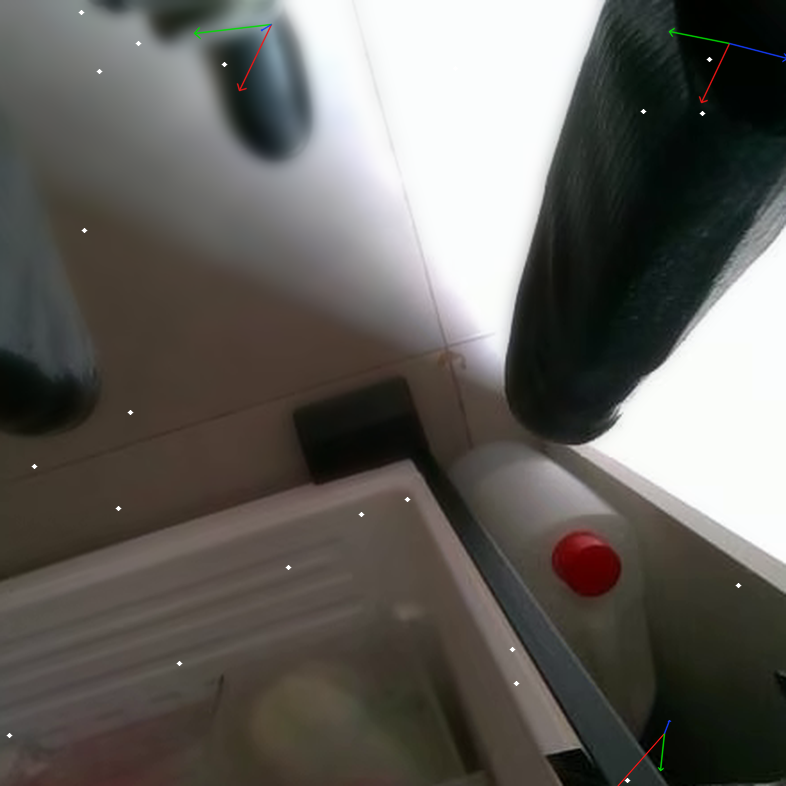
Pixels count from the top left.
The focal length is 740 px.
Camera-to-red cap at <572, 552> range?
18.9 inches
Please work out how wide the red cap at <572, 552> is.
1.7 inches
